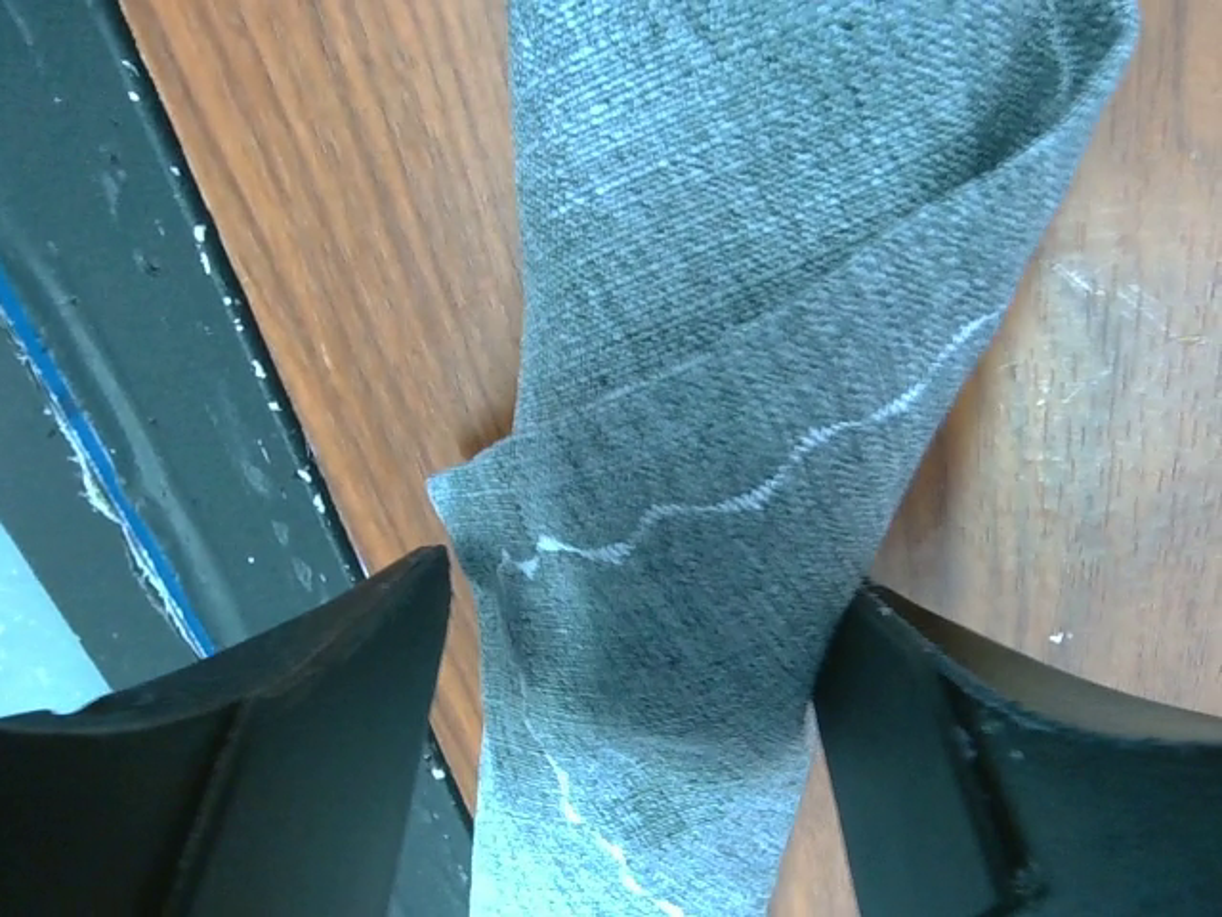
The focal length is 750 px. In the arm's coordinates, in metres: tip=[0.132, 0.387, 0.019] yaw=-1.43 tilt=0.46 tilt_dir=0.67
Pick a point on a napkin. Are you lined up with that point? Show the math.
Napkin: pixel (764, 287)
Spot straight below the gripper: (619, 560)
Error right in the image ≈ 0.025 m
Error up in the image ≈ 0.059 m
Image right, in the arm's axes = (cos(yaw), sin(yaw)) = (cos(-1.43), sin(-1.43)) = (0.140, -0.990)
Image up, in the arm's axes = (-sin(yaw), cos(yaw)) = (0.990, 0.140)
Move = error right × image right + error up × image up = 0.025 × (0.140, -0.990) + 0.059 × (0.990, 0.140) = (0.062, -0.016) m
Goal = tip + move = (0.132, 0.387) + (0.062, -0.016) = (0.194, 0.371) m
Length of the move = √(0.062² + (-0.016)²) = 0.064 m
Lined up (within 0.02 m)? 0.064 ≥ 0.02, so no
